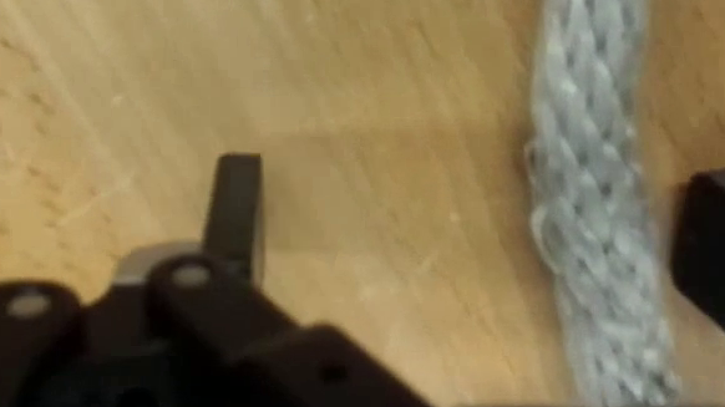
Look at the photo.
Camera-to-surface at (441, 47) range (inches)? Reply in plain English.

The camera is 6.5 inches from the surface at (441, 47).

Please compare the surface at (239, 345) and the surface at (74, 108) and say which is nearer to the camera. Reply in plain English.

The surface at (239, 345) is closer to the camera.

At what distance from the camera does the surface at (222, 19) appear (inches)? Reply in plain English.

The depth is 6.5 inches.

